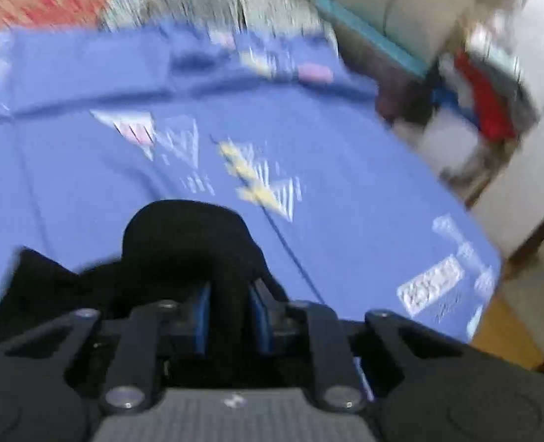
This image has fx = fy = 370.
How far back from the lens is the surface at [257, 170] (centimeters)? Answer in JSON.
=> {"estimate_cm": 46.7}
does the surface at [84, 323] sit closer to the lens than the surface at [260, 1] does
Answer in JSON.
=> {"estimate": true}
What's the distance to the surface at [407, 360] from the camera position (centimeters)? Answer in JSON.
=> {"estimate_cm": 7.1}
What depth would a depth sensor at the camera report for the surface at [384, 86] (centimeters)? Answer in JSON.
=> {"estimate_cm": 78.7}
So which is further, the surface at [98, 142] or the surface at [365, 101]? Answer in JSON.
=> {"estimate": "surface at [365, 101]"}
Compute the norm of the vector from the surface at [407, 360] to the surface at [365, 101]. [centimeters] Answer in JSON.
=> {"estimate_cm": 77.6}
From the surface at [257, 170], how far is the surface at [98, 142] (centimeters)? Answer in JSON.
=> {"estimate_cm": 19.9}
